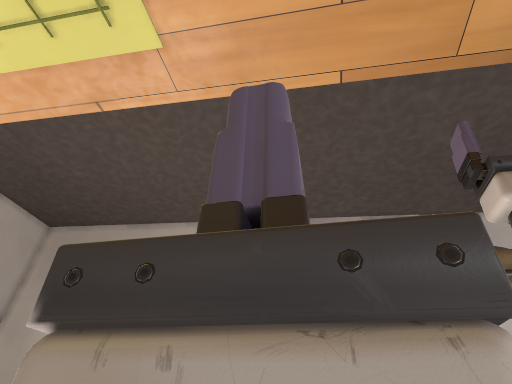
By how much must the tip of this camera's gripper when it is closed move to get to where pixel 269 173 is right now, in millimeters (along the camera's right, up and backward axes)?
(0, -22, 42)

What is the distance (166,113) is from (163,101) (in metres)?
1.065

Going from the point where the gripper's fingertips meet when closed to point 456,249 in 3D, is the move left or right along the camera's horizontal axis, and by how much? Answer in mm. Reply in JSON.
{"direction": "right", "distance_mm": 33}

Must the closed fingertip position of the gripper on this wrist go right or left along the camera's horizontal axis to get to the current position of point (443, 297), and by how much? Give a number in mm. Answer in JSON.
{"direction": "right", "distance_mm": 28}

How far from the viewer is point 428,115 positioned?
4.446 ft

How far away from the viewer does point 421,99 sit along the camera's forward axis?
4.244 feet

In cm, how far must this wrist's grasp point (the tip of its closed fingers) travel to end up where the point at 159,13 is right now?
31.0

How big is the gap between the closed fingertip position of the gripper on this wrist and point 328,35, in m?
0.291

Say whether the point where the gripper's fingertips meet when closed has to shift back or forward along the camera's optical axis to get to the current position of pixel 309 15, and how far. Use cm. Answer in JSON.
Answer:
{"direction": "forward", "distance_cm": 22.0}

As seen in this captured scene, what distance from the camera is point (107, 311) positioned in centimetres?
6.6

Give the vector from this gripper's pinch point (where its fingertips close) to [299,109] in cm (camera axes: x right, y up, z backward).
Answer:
(18.4, 32.9, -125.6)

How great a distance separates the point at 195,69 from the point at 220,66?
3.4cm

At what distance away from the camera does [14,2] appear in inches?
14.21

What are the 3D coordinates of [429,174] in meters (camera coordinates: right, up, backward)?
(0.898, 0.091, -1.661)

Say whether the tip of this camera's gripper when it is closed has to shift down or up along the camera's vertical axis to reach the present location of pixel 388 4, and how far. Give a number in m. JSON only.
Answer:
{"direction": "up", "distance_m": 0.167}

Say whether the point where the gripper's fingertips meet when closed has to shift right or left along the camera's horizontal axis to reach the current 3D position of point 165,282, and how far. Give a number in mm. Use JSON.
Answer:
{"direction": "left", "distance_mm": 23}

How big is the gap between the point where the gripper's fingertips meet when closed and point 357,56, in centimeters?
31.0

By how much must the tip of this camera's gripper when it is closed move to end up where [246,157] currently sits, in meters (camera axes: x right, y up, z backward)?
(-0.007, -0.017, 0.035)

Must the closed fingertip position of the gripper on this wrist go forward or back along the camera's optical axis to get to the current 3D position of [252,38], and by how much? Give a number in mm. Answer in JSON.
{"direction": "forward", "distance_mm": 246}

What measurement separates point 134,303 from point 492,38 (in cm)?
44.7
